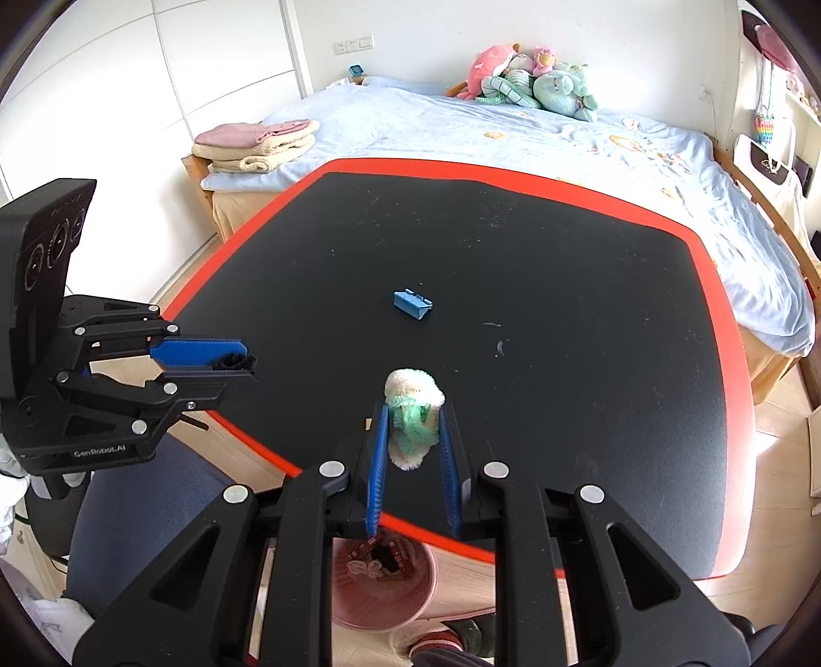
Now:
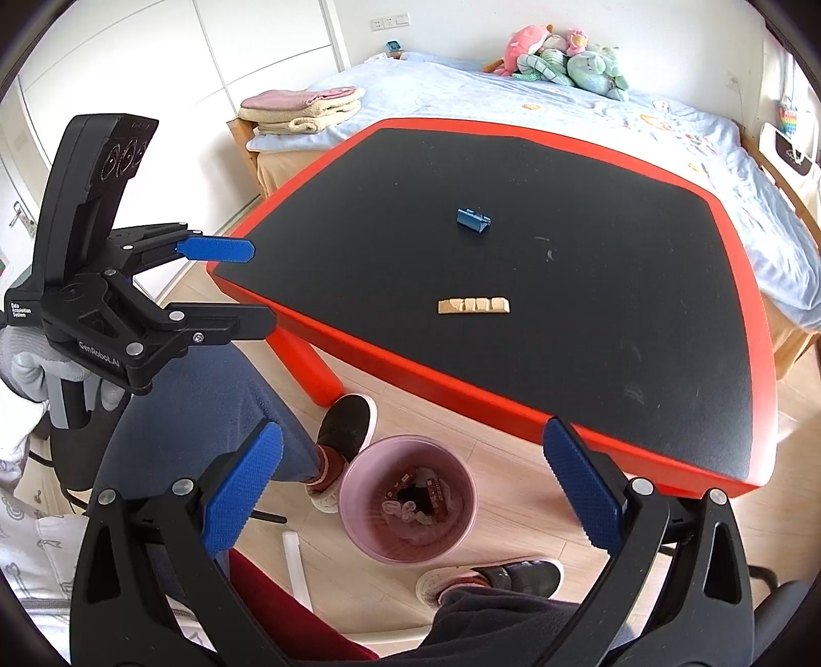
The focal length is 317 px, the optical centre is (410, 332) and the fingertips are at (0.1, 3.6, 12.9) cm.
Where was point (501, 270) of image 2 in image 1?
[442, 371]
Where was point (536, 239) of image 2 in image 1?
[485, 326]
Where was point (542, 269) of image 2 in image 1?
[490, 366]
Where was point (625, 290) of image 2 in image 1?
[587, 384]
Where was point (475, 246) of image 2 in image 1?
[413, 339]
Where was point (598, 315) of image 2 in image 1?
[552, 423]
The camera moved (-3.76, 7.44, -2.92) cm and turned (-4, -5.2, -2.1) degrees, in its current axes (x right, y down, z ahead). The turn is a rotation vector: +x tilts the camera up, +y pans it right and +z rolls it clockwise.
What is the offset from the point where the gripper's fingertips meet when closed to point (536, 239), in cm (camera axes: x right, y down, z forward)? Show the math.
Same point in image 1: (485, 326)
Lens distortion: too large to triangulate
Estimated depth ~ 30.1 cm
Right of the camera ~ 13.1 cm
Down from the camera ~ -9.7 cm
Offset = (right, down, depth) - fingertips = (13.1, -9.7, 30.1) - (0.1, 3.6, 12.9) = (13.0, -13.3, 17.2) cm
Would the fingertips close on that exact spot? no
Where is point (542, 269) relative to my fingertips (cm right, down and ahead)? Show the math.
Same point in image 1: (490, 366)
Lens distortion: too large to triangulate
Estimated depth ~ 27.8 cm
Right of the camera ~ 12.5 cm
Down from the camera ~ -6.1 cm
Offset = (right, down, depth) - fingertips = (12.5, -6.1, 27.8) - (0.1, 3.6, 12.9) = (12.4, -9.7, 14.9) cm
Would the fingertips close on that exact spot? no
